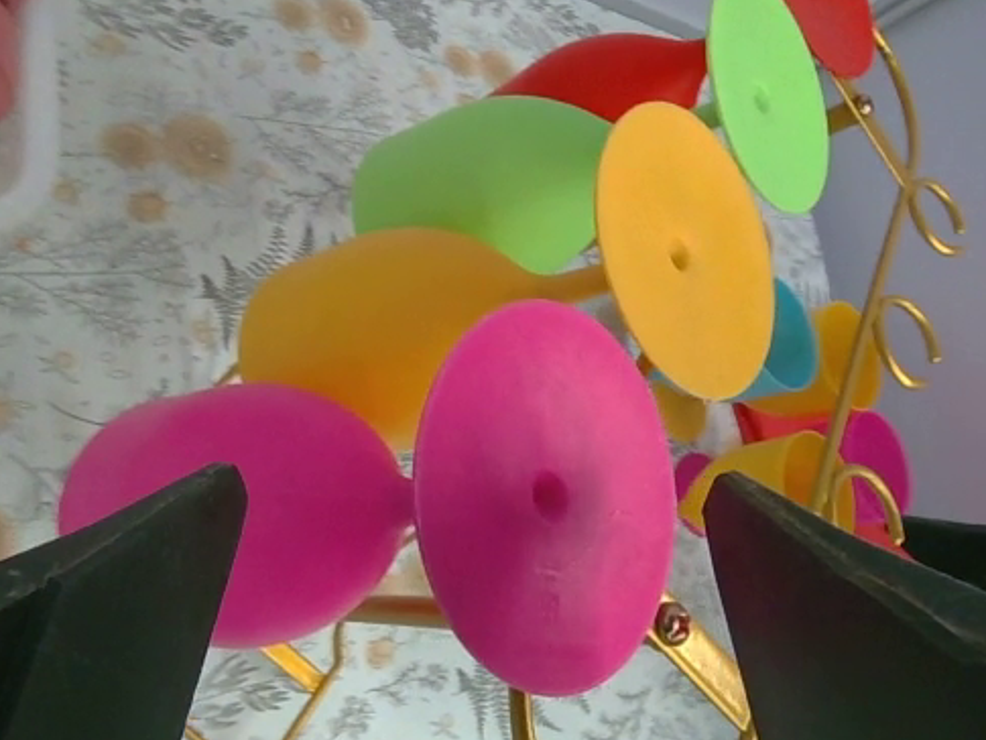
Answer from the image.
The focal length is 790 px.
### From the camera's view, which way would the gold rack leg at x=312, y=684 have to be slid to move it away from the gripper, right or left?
left

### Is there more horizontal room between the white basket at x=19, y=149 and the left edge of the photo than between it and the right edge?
no

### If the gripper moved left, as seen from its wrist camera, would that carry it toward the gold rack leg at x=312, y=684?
yes

